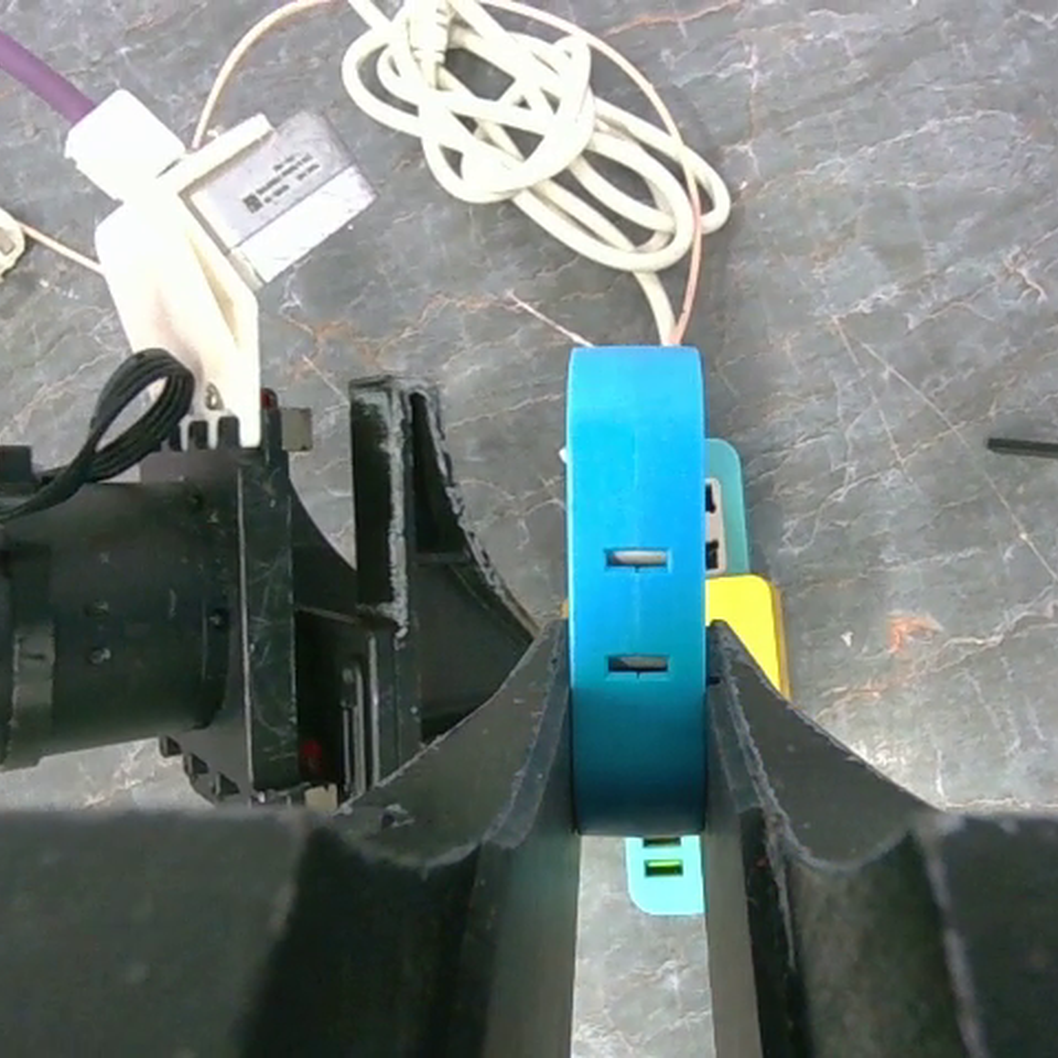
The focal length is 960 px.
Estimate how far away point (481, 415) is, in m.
0.376
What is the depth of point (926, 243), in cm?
36.1
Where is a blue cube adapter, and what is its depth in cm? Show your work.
Position in the image: (633, 386)
Opposite edges: (635, 349), (638, 834)
Size in the image = sqrt((638 - 635)^2 + (834 - 349)^2) = 485 px
Real size ≈ 5.9 cm
Distance from the camera = focal length * real size / size in the image = 960 * 5.9 / 485 = 11.7 cm
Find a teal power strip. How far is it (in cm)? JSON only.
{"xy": [679, 893], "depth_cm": 31.2}
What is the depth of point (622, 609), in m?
0.113
